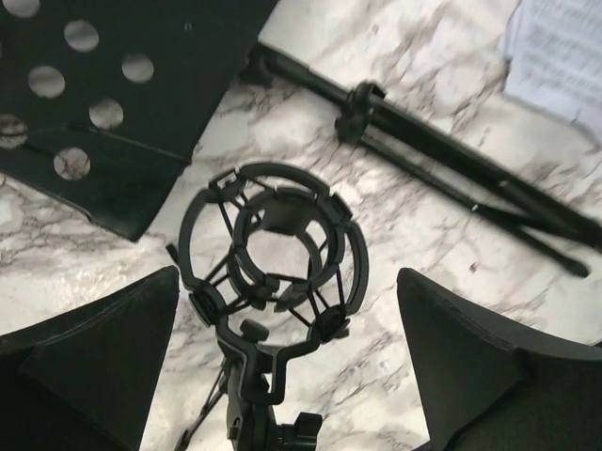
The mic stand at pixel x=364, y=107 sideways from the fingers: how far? Right 6.0cm.
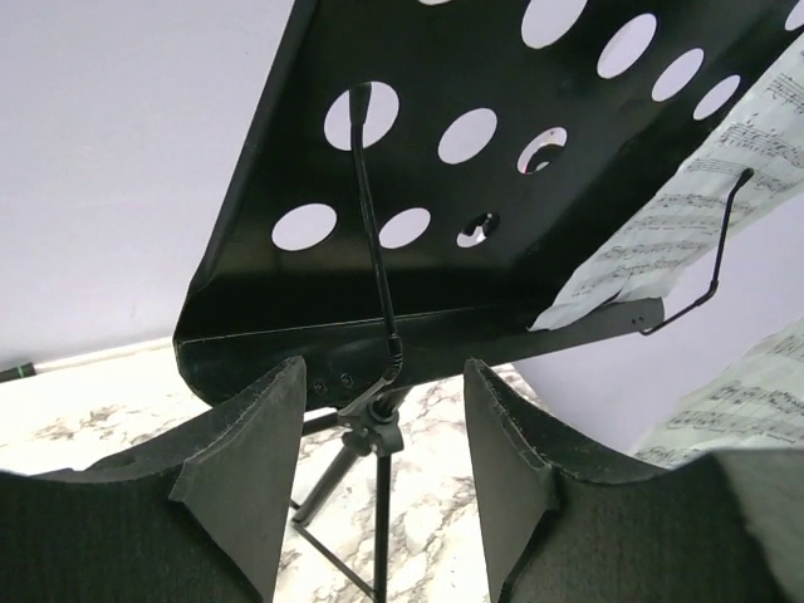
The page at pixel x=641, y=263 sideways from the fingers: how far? Right 17.0cm.
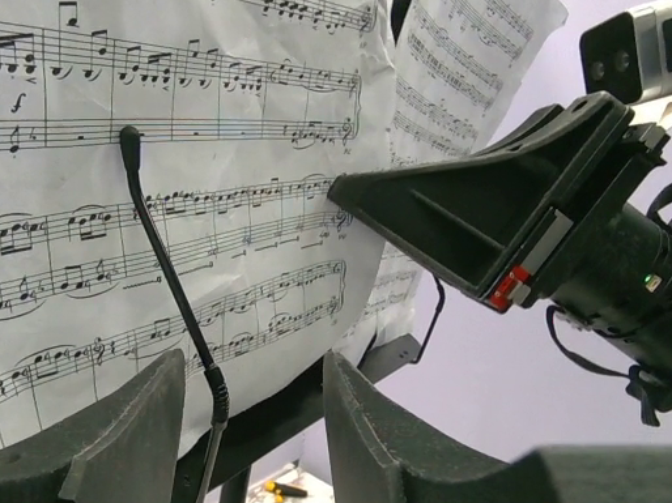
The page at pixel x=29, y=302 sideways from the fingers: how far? Left 6.2cm.
